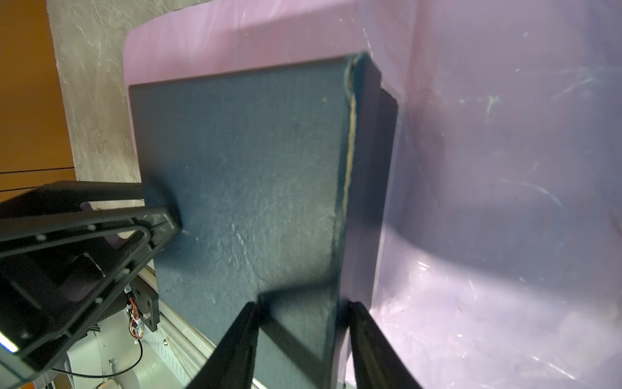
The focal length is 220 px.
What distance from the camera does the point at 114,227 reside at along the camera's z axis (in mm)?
105

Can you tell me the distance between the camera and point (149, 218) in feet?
0.361

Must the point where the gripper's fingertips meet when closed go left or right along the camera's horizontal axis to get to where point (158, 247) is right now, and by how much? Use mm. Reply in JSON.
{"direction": "left", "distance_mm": 76}

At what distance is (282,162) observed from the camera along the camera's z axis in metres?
0.074

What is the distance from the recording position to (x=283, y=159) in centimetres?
7.3

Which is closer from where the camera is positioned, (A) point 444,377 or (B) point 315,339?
(B) point 315,339

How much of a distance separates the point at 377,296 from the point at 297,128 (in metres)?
0.126

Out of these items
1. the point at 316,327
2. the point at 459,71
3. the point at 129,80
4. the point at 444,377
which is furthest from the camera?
the point at 129,80

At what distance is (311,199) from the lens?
0.227ft

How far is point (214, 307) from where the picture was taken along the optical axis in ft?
0.364

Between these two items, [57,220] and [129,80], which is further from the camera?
[129,80]

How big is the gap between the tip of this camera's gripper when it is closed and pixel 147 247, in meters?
0.085

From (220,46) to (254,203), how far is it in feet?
0.537

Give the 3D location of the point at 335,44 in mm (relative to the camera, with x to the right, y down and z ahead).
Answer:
(19, -82, 134)

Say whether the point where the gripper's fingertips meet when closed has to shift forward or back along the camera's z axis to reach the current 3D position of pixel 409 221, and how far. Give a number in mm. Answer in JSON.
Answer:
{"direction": "forward", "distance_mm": 33}

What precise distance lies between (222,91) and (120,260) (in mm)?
95

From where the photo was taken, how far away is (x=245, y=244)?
0.296 ft

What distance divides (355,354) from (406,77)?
0.409ft

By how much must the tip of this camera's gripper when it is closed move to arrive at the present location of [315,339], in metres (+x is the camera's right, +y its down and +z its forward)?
(0.005, 0.000, -0.017)

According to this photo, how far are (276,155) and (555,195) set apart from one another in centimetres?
12.1

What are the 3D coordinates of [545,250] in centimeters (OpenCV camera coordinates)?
(10.9, 2.7, 9.9)

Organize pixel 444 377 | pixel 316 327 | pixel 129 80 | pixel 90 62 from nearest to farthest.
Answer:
1. pixel 316 327
2. pixel 444 377
3. pixel 129 80
4. pixel 90 62

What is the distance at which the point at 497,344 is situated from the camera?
11.4 centimetres

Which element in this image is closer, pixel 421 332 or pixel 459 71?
pixel 459 71

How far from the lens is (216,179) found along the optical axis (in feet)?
0.311

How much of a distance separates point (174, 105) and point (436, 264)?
0.517 ft

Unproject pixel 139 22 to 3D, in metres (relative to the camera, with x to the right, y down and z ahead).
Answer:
(-0.188, -0.176, 0.248)
